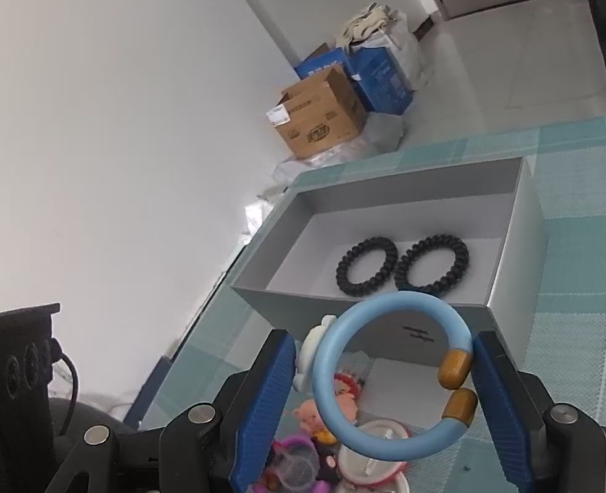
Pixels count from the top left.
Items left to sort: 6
Q1. Work out how far pixel x=78, y=327 is from the camera's viewpoint.
A1. about 926mm

Q2. camera to the grey box at pixel x=518, y=243 distance pls
A2. about 152mm

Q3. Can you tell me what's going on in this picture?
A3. A gripper holds a light blue ring with brown ends above a table with a checked cloth, where an open grey box and some small colourful toys sit.

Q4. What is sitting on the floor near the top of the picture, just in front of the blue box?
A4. A brown cardboard box

Q5. Depth reading at pixel x=206, y=240?
A5. about 1205mm

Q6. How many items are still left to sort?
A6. 6 items

